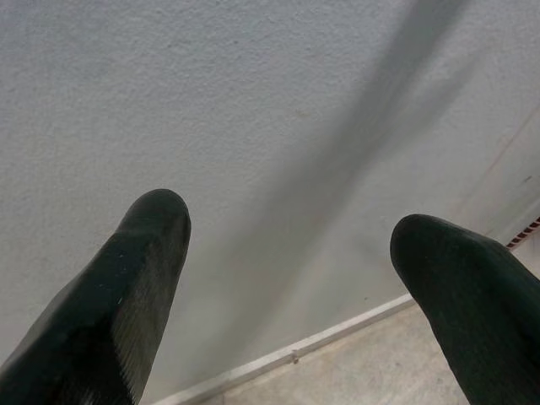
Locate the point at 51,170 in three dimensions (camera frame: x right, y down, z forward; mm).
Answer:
(-114, -18, 176)

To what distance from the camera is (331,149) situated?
256 millimetres

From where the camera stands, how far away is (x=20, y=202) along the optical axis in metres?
0.18

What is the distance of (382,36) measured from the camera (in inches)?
7.76

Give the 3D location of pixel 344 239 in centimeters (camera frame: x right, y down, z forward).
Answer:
(8.1, 3.9, 37.9)

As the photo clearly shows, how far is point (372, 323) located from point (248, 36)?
0.82m

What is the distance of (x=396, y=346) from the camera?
82.0cm

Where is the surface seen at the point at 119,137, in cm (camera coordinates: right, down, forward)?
(-8.0, -3.5, 17.9)

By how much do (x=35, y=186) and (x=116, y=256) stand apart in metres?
0.15

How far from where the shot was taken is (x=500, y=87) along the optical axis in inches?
11.06

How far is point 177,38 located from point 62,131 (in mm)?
72

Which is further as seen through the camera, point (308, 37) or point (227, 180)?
point (227, 180)

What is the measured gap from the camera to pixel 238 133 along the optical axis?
20.9cm

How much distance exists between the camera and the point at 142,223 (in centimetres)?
7.9

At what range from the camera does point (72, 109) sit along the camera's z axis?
159 mm

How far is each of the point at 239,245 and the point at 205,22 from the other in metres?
0.19

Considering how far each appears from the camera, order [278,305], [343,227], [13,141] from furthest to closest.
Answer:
[278,305]
[343,227]
[13,141]

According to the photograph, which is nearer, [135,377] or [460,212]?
[135,377]

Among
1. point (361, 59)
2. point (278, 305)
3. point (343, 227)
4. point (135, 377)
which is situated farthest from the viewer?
point (278, 305)

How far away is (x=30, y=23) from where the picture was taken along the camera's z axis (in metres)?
0.13

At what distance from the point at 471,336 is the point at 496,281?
0.01 meters

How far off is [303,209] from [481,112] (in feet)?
0.59

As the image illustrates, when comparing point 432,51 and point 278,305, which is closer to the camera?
point 432,51
